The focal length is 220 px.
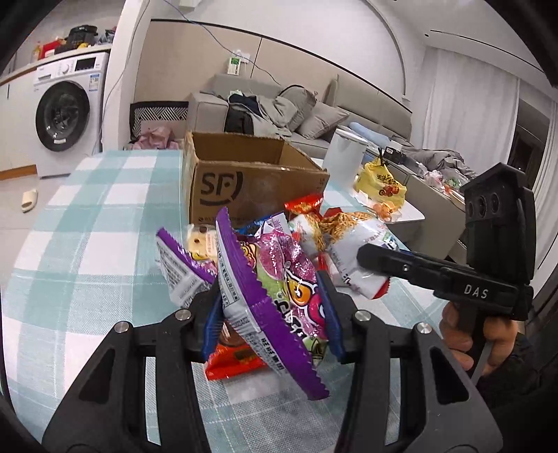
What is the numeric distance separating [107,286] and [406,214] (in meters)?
1.30

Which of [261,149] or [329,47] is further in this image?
[329,47]

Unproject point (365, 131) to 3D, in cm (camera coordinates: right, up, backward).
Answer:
(116.1, 108.9, -237.8)

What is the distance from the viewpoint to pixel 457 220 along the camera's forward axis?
3.340 ft

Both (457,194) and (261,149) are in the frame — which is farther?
(457,194)

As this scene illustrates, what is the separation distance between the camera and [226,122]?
61.15 inches

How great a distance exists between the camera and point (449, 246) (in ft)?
3.55

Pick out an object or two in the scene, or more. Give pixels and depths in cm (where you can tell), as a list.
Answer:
- grey sofa (309, 144): 186.2 cm
- pale teal-and-white checked cloth (87, 216)
- open brown cardboard box (244, 181): 34.3 cm
- flat red-orange wrapper (234, 362): 17.4 cm
- white front-loading washing machine (66, 115)

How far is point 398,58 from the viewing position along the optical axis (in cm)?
246.6

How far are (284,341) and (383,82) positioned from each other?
12.629 ft

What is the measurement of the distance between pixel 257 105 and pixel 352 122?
4.623ft

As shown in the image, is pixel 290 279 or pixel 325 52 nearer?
pixel 290 279

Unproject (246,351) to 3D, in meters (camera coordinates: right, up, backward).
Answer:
(-0.026, -0.131, -0.181)

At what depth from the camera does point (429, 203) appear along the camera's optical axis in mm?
1186

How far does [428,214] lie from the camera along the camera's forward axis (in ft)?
3.93

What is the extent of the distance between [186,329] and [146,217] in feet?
1.16

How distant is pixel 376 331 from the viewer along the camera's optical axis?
0.07m

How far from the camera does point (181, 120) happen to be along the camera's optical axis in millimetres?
2030
